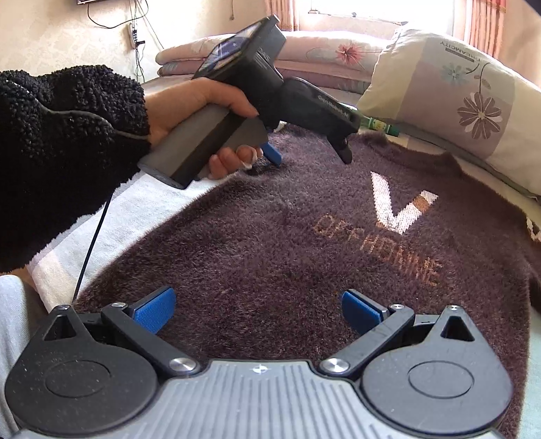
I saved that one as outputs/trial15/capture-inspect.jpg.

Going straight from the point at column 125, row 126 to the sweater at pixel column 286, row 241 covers 7.4 in.
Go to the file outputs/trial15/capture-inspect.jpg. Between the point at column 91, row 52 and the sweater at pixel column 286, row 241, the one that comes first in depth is the sweater at pixel column 286, row 241.
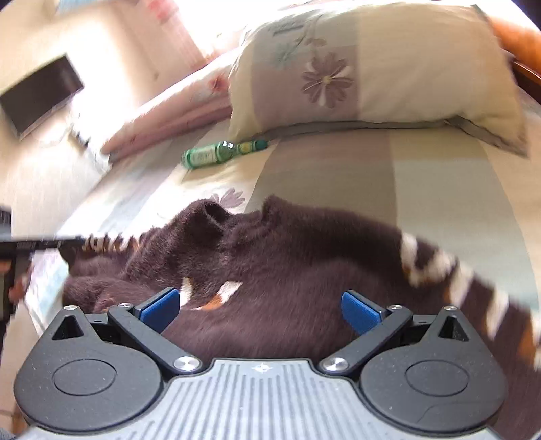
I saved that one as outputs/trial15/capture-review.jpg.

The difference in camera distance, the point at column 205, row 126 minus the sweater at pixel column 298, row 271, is 24.6 in.
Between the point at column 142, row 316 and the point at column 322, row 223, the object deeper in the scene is the point at column 322, row 223.
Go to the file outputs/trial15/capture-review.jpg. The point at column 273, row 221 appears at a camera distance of 14.4 in.
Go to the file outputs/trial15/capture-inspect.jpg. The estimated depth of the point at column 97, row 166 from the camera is 6.4 in.
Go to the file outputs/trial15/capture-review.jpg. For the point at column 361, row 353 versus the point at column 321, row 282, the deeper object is the point at column 321, row 282.
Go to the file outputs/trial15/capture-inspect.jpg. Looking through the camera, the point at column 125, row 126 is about 6.7 in away.
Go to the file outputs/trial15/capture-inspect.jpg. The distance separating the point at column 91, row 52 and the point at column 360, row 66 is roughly 65.4 in.
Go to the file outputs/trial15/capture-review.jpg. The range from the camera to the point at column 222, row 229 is 15.8 in.
